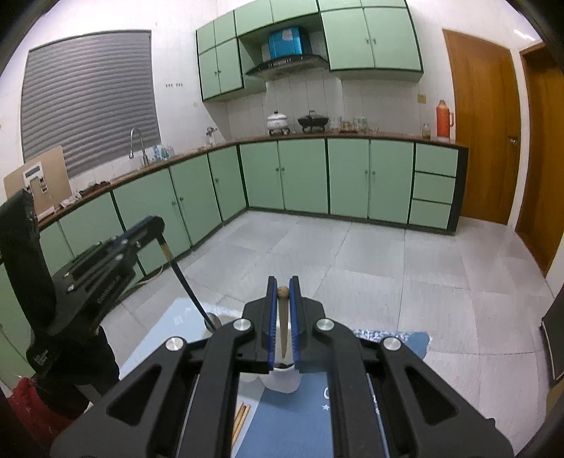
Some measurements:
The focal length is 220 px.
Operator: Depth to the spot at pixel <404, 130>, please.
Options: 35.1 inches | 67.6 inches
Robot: 67.6 inches
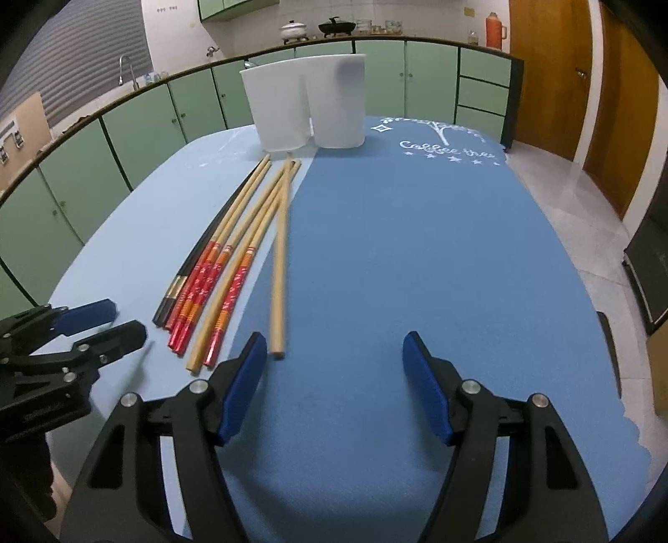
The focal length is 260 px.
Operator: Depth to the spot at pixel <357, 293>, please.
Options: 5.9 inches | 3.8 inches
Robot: 5.9 inches
